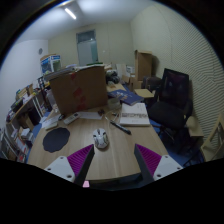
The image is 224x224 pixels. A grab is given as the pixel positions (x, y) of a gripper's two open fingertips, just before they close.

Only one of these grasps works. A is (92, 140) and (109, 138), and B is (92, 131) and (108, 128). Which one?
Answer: A

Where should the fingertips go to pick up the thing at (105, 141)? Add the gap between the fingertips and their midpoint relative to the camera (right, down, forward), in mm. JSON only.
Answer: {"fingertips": [[92, 140], [109, 137]], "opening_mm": 89, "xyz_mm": [-56, 135, 415]}

